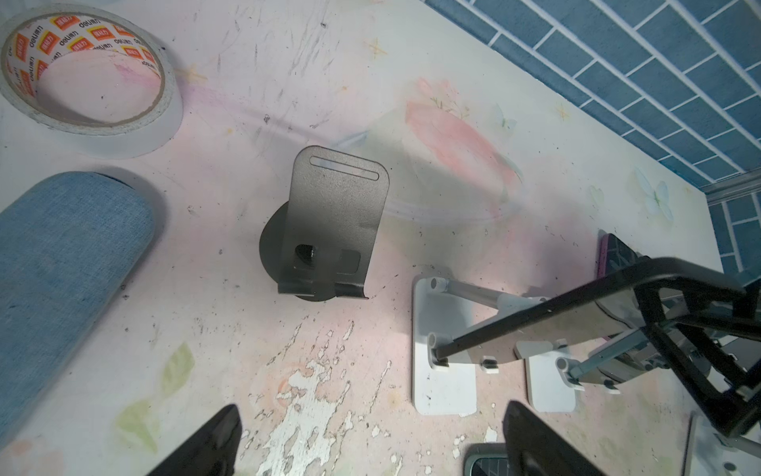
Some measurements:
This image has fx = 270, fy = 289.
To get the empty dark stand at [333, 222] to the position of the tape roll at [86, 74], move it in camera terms 18.4 centimetres to the left, 10.6 centimetres up and 3.0 centimetres forward.
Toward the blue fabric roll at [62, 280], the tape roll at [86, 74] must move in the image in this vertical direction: down.
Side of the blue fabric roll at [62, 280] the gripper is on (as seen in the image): right
